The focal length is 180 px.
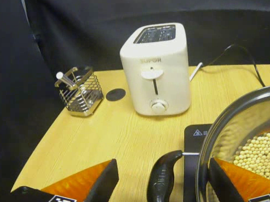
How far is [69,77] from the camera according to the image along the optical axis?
0.407 metres

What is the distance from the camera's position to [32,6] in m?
0.484

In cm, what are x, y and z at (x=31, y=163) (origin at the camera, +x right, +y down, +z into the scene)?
(-22.6, 15.4, 30.4)

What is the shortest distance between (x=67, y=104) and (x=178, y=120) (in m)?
0.255

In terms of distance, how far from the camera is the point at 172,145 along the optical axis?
0.285m

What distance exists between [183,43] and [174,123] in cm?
17.0

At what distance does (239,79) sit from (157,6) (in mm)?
344

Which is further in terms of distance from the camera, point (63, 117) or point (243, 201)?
point (63, 117)

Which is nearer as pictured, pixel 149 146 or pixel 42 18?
pixel 149 146

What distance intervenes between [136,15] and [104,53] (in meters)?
0.186

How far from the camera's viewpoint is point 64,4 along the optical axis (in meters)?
0.482

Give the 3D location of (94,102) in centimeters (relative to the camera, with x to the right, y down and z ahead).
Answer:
(-9.7, 0.6, 40.8)

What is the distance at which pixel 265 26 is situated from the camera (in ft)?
1.303

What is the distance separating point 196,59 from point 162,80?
31.4 cm

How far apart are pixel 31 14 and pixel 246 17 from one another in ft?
2.482

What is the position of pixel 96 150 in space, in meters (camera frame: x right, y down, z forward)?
(-0.075, 0.104, 0.313)

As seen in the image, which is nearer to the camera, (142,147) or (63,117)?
(142,147)

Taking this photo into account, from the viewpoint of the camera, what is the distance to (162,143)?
0.962 feet

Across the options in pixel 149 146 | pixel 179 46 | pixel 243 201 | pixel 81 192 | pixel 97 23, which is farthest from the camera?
pixel 97 23

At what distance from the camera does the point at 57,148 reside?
332mm

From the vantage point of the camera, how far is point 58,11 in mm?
501

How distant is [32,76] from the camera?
56.9 cm

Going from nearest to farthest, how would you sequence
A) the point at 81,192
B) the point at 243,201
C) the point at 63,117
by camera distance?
the point at 243,201
the point at 81,192
the point at 63,117
